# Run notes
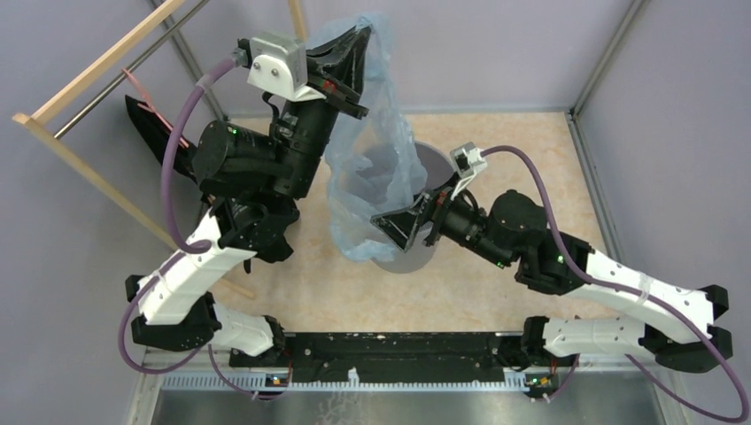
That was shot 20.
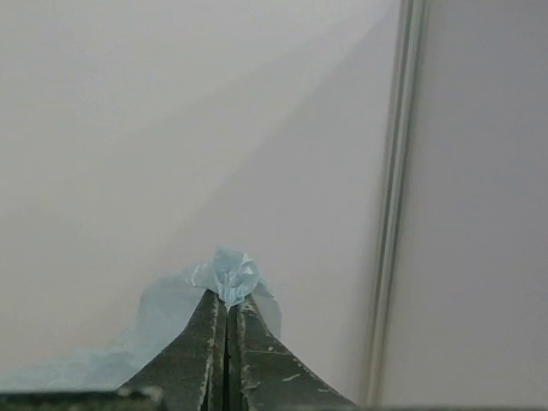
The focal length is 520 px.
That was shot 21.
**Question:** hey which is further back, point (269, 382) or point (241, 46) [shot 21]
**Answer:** The farther one is point (241, 46).

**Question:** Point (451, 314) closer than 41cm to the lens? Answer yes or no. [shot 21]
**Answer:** No

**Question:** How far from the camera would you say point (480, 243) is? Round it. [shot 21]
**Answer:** Approximately 83cm.

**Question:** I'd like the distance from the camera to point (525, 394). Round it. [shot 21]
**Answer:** It's about 78cm away.

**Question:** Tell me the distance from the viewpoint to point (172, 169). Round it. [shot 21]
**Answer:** 72cm.

